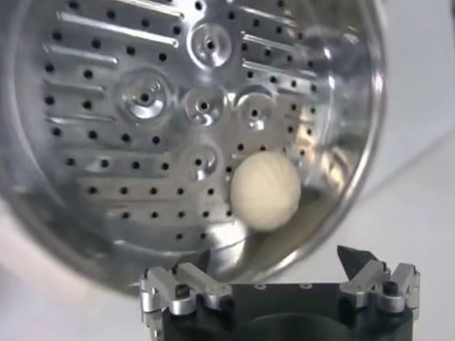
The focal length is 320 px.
grip width for the bun seen at (265, 190):
68 mm
